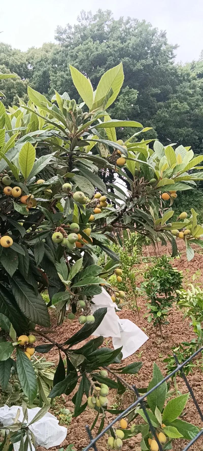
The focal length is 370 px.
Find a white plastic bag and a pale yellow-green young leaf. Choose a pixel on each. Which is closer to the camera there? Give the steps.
White plastic bag: pixel (118, 327), depth ~ 192.9 cm
Pale yellow-green young leaf: pixel (109, 83), depth ~ 135.5 cm
Comparison: 135.5 < 192.9
Closer: pale yellow-green young leaf
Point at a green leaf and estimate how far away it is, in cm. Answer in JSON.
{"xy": [26, 375], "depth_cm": 130.6}
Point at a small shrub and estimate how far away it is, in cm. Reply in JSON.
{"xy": [160, 290], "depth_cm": 404.7}
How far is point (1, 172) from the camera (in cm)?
127.9
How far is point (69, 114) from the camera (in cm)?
136.6
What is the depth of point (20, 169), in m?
1.278
